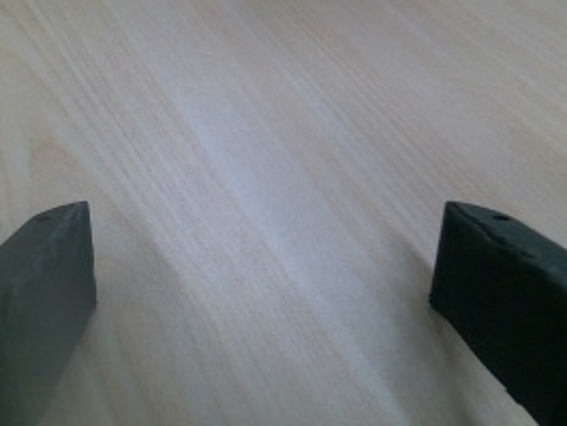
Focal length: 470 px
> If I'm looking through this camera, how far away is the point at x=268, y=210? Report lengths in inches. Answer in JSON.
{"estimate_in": 4.6}
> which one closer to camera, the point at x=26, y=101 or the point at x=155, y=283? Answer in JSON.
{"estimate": "point at x=155, y=283"}
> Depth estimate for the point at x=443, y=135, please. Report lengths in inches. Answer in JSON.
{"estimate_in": 5.2}
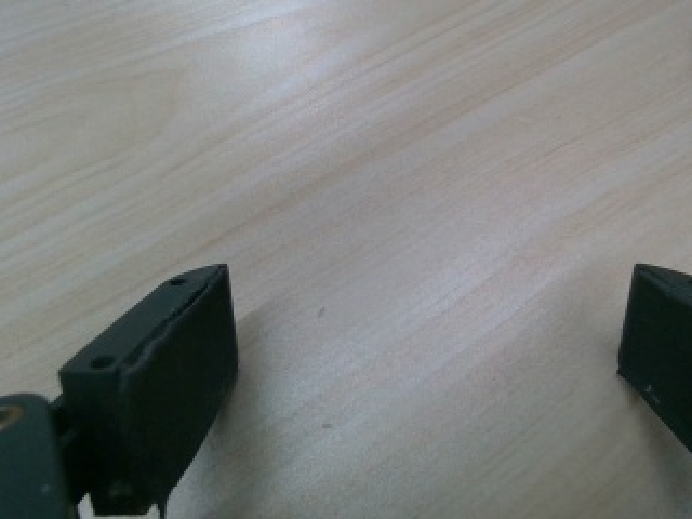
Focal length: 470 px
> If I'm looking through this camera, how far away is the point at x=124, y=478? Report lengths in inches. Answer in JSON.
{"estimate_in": 2.5}
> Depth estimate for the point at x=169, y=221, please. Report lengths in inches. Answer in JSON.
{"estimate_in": 4.9}
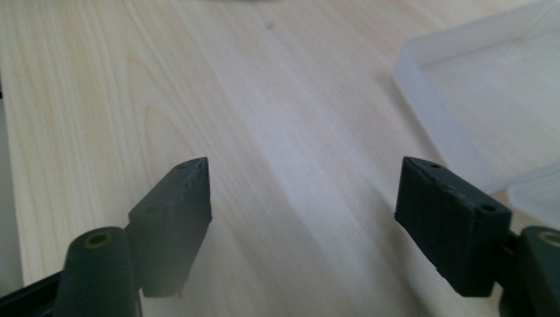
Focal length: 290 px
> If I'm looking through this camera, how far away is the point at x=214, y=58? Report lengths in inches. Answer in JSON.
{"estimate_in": 6.3}
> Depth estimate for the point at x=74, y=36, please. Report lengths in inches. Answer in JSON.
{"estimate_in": 7.0}
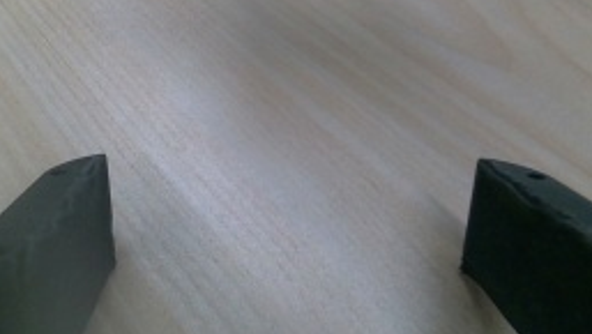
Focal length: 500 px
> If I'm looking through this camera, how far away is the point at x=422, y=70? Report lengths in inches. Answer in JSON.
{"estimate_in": 5.3}
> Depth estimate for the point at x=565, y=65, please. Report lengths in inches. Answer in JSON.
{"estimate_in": 5.4}
